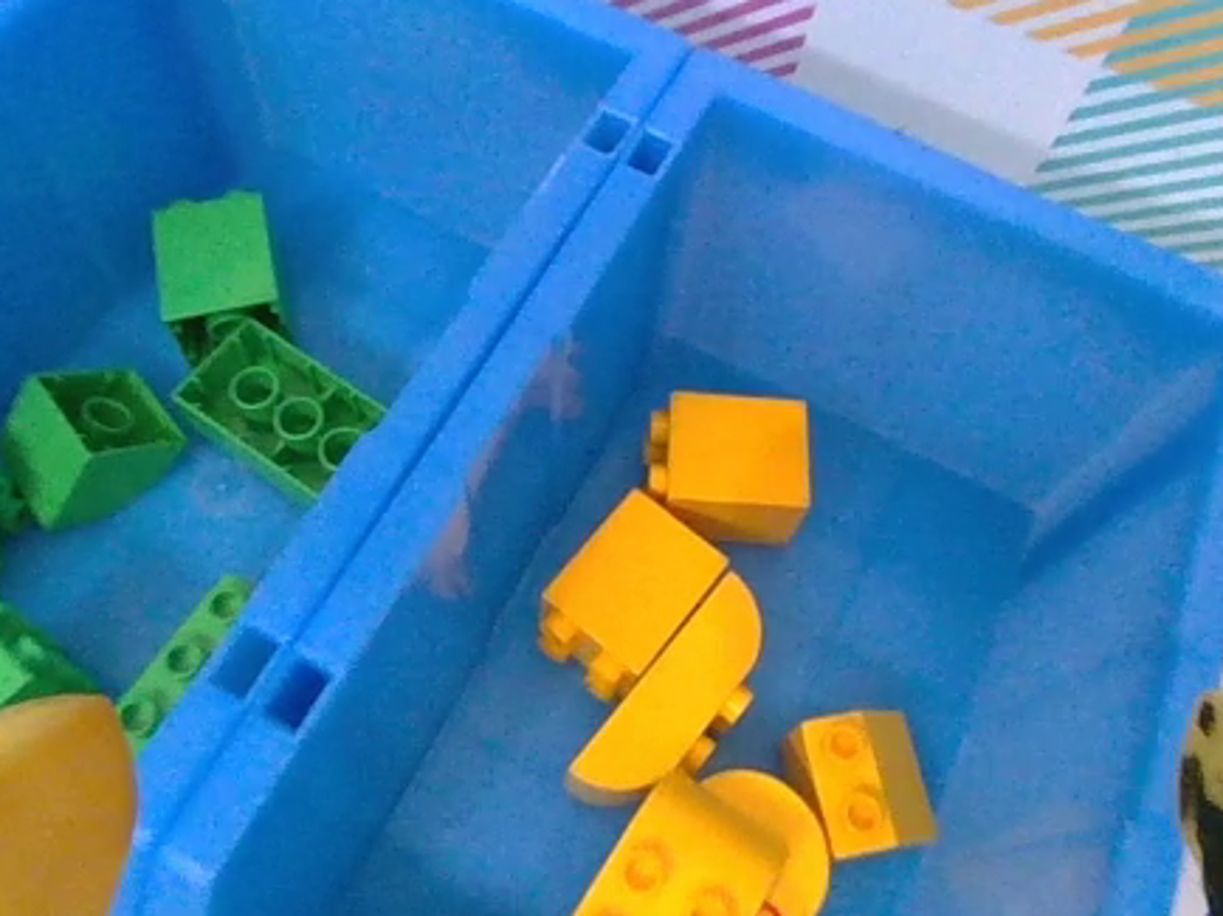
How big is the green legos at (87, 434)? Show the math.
Real size ~ 4.1 cm
Edge pixels: (57, 373), (123, 507)
Apparent size = sqrt((123 - 57)**2 + (507 - 373)**2) = 149 px
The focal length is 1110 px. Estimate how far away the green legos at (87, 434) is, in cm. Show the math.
Distance from the camera = focal length * real size / apparent size = 1110 * 4.1 / 149 = 30.5 cm
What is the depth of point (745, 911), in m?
0.230
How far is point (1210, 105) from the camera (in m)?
0.324
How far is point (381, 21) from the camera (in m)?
0.297
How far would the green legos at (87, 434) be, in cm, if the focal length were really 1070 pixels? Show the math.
Distance from the camera = focal length * real size / apparent size = 1070 * 4.1 / 149 = 29.4 cm
